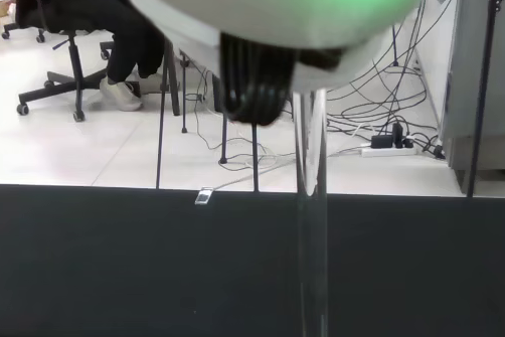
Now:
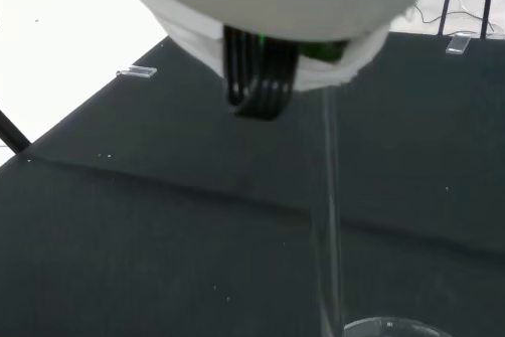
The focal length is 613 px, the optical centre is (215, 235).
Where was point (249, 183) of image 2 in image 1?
[48, 325]
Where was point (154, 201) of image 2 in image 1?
out of view
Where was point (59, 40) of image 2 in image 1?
out of view
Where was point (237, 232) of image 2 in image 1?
out of view
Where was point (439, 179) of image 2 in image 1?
[189, 305]
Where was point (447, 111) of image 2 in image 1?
[195, 250]
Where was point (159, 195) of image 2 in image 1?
out of view
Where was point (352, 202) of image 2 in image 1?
[128, 330]
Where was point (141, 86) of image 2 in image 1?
out of view
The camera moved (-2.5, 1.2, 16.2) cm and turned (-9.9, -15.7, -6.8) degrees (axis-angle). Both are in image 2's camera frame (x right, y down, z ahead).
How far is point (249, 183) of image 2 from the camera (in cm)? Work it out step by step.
Match in image 1: (48, 325)
Lens distortion: small
Corrected for the turn = (48, 325) rotated by (9.9, 15.7, 6.8) degrees = (218, 207)
Disparity in x = 218 − 249 = -31 px
Pixels from centre = 218 − 215 = 3 px
Depth = (focal length × move right − pixels from centre × move ahead) / disparity = (613 × (-2.5) − 3 × 16.2) / (-31) = (-1532.5 − 48.6) / (-31) = -1581.1 / (-31) = 51.0 cm
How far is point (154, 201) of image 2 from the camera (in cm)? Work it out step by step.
Match in image 1: out of view, so can't triangulate
Depth by eye ≈ 51.3 cm
